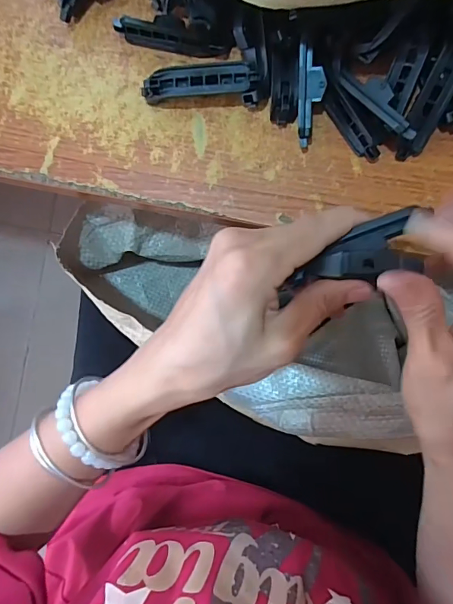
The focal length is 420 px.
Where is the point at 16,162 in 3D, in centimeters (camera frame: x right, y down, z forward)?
(-14.3, -9.5, 28.9)

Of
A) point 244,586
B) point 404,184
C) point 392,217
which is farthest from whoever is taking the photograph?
point 404,184

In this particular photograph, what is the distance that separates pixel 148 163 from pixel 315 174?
0.11 metres

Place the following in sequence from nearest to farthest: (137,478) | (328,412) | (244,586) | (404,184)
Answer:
(244,586) < (404,184) < (328,412) < (137,478)

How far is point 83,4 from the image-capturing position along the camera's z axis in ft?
0.92

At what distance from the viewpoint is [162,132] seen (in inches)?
11.26

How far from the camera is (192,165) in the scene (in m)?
0.28

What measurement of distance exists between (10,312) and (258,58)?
0.81 metres

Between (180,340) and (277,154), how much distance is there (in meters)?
0.15

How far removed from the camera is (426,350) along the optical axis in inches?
7.92

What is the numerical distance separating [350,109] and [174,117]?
0.12 metres

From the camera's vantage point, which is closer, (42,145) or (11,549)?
(11,549)

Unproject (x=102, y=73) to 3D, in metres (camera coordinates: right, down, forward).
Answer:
(-0.084, -0.155, 0.287)

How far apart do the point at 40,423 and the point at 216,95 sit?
23.6 centimetres

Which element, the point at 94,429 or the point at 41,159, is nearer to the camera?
the point at 94,429

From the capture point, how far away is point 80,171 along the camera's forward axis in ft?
0.94

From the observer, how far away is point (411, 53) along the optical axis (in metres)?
0.26

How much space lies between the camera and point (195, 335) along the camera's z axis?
0.20 meters

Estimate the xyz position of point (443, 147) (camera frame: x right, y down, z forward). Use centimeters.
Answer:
(14.3, -10.2, 27.8)

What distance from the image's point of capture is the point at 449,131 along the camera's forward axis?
0.909ft

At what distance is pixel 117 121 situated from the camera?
0.941ft

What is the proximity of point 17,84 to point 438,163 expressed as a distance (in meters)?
0.29

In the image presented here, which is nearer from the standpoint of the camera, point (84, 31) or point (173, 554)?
point (173, 554)
